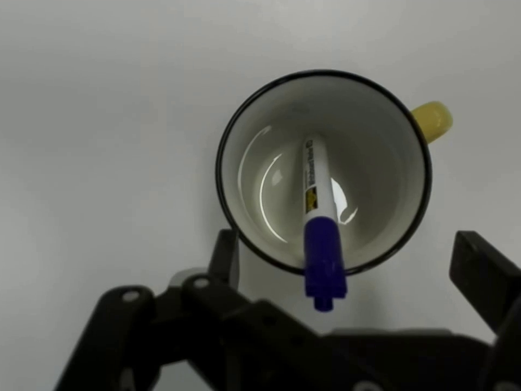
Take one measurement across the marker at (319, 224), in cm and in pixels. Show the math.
Real size ≈ 1.4 cm
Endpoints: (304, 225), (337, 223)
Apparent size = sqrt((337 - 304)^2 + (225 - 223)^2) = 33 px
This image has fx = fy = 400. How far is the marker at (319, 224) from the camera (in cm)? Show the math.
Distance = focal length * real size / apparent size = 400 * 1.4 / 33 = 17.0 cm
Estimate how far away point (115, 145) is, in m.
0.28
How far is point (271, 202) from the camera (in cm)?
24.7
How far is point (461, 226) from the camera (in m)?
0.26
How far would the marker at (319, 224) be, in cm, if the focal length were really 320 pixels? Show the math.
Distance = focal length * real size / apparent size = 320 * 1.4 / 33 = 13.6 cm
